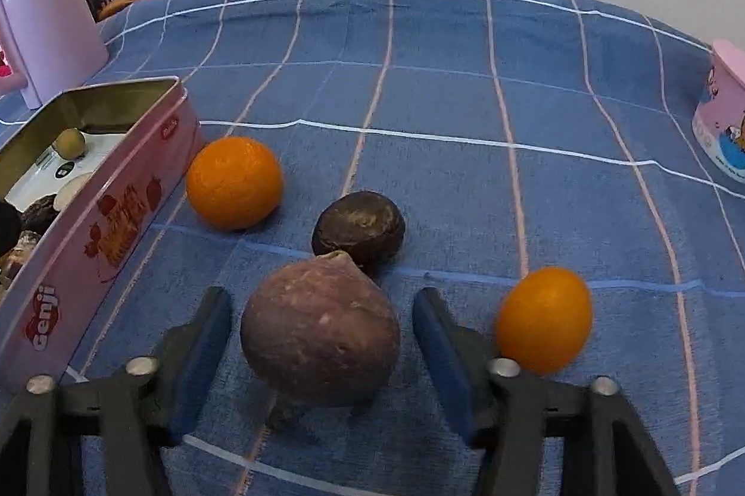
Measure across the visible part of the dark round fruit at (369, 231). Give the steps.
True size ≈ 3.5 cm
Opposite edges: (320, 215), (402, 242)
Size in pixels = √((402 - 320)² + (242 - 215)²) = 86 px
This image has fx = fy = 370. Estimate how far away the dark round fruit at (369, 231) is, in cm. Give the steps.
Distance = focal length · true size / size in pixels = 370 · 3.5 / 86 = 15.1 cm
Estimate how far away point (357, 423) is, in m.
0.107
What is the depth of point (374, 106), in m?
0.233
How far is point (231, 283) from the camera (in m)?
0.152
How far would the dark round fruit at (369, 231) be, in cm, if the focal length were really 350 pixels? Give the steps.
Distance = focal length · true size / size in pixels = 350 · 3.5 / 86 = 14.2 cm
